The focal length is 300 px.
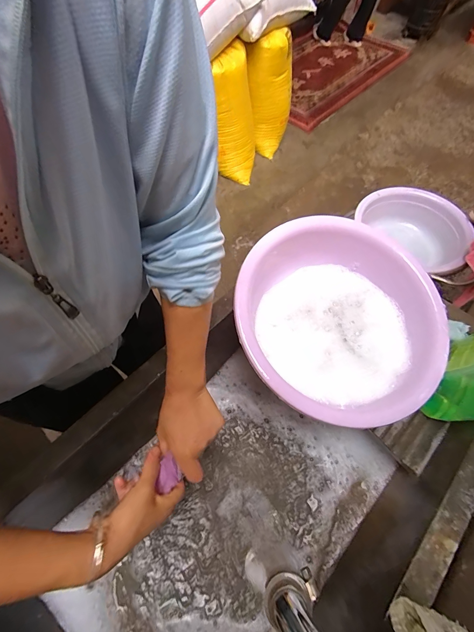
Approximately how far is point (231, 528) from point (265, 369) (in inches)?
13.90

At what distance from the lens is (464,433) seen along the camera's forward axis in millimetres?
496

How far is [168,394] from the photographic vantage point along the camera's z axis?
38.5cm

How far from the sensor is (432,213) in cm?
103.3

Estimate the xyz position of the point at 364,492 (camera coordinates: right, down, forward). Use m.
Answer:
(0.249, 0.345, 0.594)

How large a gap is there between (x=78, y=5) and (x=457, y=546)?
62.8cm

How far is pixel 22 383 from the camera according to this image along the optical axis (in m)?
0.277

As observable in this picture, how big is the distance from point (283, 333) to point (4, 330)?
0.423m

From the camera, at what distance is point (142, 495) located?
36.2 centimetres

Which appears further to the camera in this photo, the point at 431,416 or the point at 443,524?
the point at 431,416

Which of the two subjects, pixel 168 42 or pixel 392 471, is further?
pixel 392 471

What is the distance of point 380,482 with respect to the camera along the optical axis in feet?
1.961

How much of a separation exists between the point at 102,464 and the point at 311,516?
16.27 inches

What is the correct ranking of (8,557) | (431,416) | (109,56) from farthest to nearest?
(431,416)
(8,557)
(109,56)

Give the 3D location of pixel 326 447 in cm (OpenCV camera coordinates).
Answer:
(18.5, 27.3, 62.9)

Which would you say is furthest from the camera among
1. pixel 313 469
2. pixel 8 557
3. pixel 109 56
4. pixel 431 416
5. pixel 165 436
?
pixel 313 469

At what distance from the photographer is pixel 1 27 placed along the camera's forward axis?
12.8cm

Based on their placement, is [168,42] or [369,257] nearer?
[168,42]

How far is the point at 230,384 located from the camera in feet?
2.259

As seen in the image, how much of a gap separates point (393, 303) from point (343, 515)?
41.2 cm

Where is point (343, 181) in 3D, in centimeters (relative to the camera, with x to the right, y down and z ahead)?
(72.0, -90.9, 204.4)

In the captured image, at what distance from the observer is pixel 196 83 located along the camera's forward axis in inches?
8.74

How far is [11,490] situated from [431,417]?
26.54 inches
